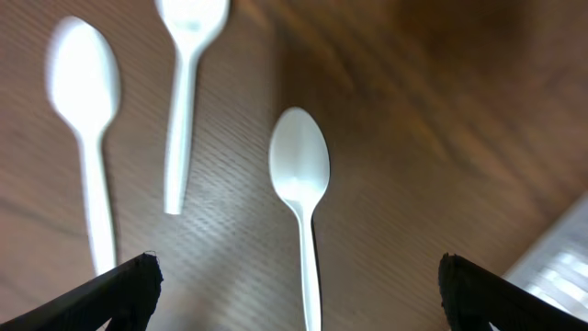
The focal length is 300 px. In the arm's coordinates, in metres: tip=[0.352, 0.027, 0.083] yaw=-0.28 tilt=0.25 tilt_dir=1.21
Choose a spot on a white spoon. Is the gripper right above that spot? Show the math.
White spoon: pixel (299, 153)
Going straight down, the gripper lands at: (291, 188)
Gap right in the image ≈ 0.005 m
Gap up in the image ≈ 0.022 m
Image right, in the arm's axes = (cos(yaw), sin(yaw)) = (cos(-0.28), sin(-0.28)) = (0.961, -0.276)
Image up, in the arm's axes = (-sin(yaw), cos(yaw)) = (0.276, 0.961)
Move = gap right × image right + gap up × image up = 0.005 × (0.961, -0.276) + 0.022 × (0.276, 0.961) = (0.011, 0.020) m
New position = tip + move = (0.352, 0.027) + (0.011, 0.020) = (0.363, 0.047) m
Length of the move = √(0.011² + 0.020²) = 0.023 m
Lined up (within 0.02 m)? 0.023 ≥ 0.02, so no
